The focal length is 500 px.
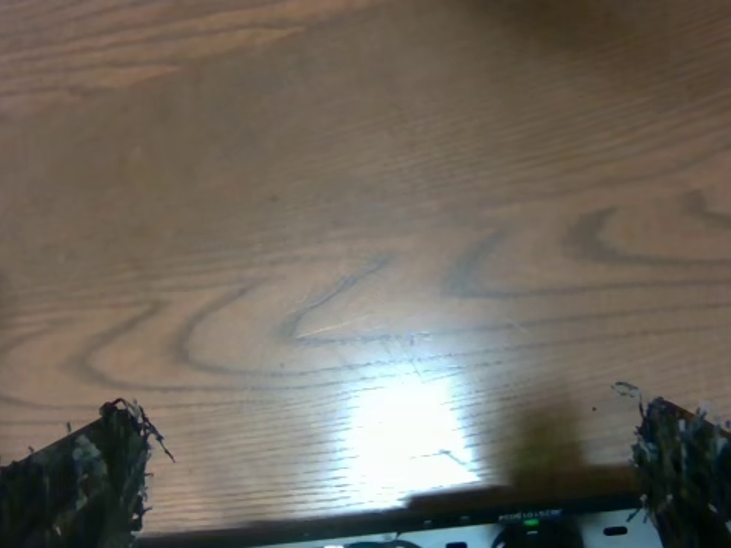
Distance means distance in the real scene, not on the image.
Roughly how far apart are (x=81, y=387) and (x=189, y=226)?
180mm

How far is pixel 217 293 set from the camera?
15.97 inches

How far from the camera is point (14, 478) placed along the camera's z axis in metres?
0.067

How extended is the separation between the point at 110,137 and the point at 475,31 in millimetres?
302

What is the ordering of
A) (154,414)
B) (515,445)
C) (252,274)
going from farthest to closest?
(154,414) → (252,274) → (515,445)

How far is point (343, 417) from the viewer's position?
1.296 feet

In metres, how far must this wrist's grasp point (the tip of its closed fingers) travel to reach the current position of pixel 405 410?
0.299

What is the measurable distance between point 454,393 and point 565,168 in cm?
18.4

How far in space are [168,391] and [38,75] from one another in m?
0.288

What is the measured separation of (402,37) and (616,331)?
0.262 m

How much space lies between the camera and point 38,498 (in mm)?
68

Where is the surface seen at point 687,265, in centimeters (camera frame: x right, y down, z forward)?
(22.3, -0.6, 33.3)

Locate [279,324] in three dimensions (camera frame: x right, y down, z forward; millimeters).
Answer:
(-68, 41, 398)

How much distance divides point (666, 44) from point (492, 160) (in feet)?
0.444

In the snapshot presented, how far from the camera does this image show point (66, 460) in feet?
0.243

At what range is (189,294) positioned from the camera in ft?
1.348

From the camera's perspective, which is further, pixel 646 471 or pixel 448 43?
pixel 448 43

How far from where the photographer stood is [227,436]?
0.417m

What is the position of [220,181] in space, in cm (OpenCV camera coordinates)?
(-11.5, -7.3, 39.6)

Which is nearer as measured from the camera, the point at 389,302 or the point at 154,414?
the point at 389,302

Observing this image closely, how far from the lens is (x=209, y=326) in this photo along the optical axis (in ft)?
1.346

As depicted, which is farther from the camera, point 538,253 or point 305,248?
point 305,248

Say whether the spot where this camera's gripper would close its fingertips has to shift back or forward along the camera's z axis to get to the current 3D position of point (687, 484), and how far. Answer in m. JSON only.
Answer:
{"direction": "back", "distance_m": 0.017}

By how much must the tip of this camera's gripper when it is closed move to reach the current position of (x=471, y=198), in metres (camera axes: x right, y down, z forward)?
(0.075, -0.089, 0.264)

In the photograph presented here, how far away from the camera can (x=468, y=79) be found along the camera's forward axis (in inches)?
13.81

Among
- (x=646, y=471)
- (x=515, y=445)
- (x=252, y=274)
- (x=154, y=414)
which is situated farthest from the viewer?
(x=154, y=414)

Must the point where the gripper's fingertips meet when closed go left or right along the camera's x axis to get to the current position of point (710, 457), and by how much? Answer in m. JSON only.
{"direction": "right", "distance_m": 0.051}
